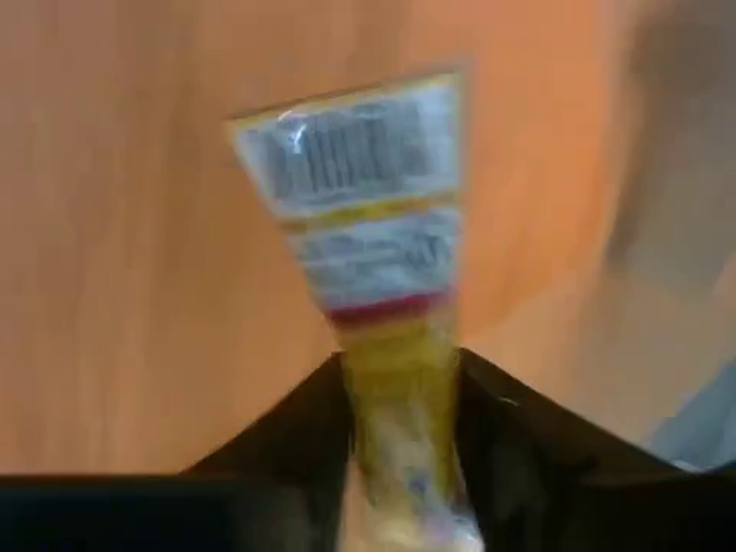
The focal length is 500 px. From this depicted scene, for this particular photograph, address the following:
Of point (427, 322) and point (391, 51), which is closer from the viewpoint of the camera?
point (427, 322)

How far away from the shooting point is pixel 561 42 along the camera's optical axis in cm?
17.3

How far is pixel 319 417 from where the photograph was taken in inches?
2.80

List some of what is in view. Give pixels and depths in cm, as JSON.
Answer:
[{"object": "yellow-and-white pack", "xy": [359, 183], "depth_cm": 7.8}]

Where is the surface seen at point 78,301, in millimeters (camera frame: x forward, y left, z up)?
(119, 70, -6)

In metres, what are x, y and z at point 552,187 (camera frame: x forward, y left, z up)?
(0.192, -0.071, 0.034)

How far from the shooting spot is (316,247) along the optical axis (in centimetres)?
8.0

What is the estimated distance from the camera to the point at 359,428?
0.089 metres

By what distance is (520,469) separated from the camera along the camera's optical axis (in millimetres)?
69

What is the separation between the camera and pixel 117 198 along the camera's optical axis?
0.118 metres

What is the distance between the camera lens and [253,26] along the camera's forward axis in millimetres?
123

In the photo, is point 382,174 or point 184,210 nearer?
point 382,174

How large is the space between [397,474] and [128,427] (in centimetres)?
8.1

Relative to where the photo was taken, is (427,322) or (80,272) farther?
(80,272)

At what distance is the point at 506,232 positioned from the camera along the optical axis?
0.611ft

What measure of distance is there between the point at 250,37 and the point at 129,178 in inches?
1.81

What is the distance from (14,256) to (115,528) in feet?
0.316

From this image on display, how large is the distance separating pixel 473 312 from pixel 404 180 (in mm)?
122
